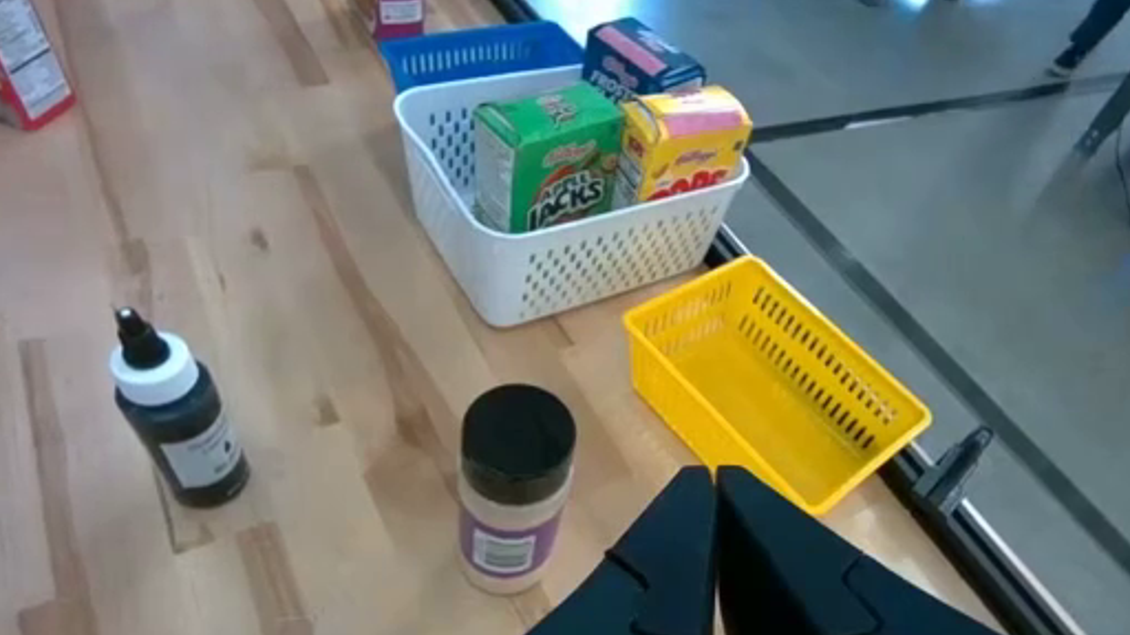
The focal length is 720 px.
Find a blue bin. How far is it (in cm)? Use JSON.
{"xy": [471, 54], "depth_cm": 54.5}
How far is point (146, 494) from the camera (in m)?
0.34
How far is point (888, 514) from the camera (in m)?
0.42
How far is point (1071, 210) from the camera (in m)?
2.29
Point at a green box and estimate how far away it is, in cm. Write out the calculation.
Pixel: (548, 133)
Edges: (477, 157), (616, 157)
Span in pixels = 616 - 477 = 139 px
Real span: about 7.8 cm
Depth = focal length * real span / span in pixels = 720 * 7.8 / 139 = 40.4 cm
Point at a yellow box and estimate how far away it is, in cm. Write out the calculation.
Pixel: (687, 124)
Edges: (621, 154), (750, 125)
Span in pixels = sqrt((750 - 621)^2 + (154 - 125)^2) = 132 px
Real span: about 8.2 cm
Depth = focal length * real span / span in pixels = 720 * 8.2 / 132 = 44.7 cm
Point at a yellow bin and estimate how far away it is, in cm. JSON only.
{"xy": [784, 406], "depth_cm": 45.4}
